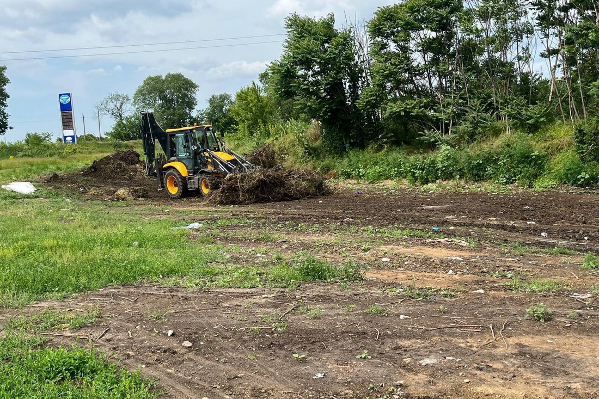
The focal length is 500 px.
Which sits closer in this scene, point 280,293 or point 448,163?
point 280,293

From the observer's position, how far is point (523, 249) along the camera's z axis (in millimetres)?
7789

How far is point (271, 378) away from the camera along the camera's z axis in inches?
154

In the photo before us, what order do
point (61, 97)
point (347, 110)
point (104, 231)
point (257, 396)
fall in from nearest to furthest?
point (257, 396) → point (104, 231) → point (347, 110) → point (61, 97)

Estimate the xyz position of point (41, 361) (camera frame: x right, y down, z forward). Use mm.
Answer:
(-2086, 1306, 4070)

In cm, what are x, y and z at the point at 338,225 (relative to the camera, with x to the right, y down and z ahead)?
(82, 53, 1045)

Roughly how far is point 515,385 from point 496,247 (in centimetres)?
467

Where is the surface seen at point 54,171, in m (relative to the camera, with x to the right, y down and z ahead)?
(-13.94, -1.61, 28.64)

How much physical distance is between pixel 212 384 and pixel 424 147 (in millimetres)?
16667

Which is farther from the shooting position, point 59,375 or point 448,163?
point 448,163

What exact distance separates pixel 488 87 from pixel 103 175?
751 inches

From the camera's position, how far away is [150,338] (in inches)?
187

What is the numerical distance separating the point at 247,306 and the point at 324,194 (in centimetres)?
1058

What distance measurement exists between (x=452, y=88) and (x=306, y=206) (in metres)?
8.77

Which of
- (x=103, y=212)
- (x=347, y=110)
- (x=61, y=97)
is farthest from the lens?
(x=61, y=97)

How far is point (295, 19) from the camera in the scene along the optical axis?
22.1 metres

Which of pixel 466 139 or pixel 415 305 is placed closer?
pixel 415 305

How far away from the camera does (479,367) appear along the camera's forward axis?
3938mm

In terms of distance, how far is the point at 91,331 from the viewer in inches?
193

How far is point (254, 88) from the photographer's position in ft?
142

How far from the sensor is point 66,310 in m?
5.55

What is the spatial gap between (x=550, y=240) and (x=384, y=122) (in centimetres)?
1292

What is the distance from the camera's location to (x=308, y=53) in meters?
20.5
